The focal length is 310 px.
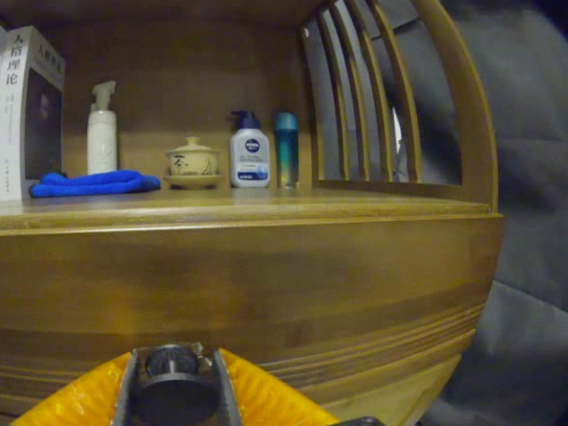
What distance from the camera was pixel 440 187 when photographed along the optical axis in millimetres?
288

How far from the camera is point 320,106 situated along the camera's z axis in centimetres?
50.4

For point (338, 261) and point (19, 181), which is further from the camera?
point (19, 181)

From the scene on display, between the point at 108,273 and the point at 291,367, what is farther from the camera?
the point at 291,367

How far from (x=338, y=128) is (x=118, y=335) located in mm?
433

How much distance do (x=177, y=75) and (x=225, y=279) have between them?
44.6cm

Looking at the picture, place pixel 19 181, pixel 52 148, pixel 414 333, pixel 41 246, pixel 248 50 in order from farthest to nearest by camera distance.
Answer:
1. pixel 248 50
2. pixel 52 148
3. pixel 19 181
4. pixel 414 333
5. pixel 41 246

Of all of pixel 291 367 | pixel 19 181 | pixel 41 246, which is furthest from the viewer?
pixel 19 181

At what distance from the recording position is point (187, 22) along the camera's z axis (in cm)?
43.7

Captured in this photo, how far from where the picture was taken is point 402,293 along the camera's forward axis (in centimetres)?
18.3

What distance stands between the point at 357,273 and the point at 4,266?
0.18 meters

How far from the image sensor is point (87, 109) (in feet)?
1.28

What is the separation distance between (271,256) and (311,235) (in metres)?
0.02

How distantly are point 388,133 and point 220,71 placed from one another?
0.30m

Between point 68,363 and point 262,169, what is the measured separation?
403 mm

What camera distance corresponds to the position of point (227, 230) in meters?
0.14

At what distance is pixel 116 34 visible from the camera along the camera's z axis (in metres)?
0.39

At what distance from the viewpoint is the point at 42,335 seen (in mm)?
105

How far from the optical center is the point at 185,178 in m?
0.39

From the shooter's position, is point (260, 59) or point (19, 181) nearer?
point (19, 181)

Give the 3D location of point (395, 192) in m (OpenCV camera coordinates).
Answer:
(0.137, -0.029, 0.353)

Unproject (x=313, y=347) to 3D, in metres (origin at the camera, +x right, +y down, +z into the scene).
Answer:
(0.022, 0.086, 0.163)

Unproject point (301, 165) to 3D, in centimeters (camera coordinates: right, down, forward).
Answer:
(3.4, -9.3, 53.2)
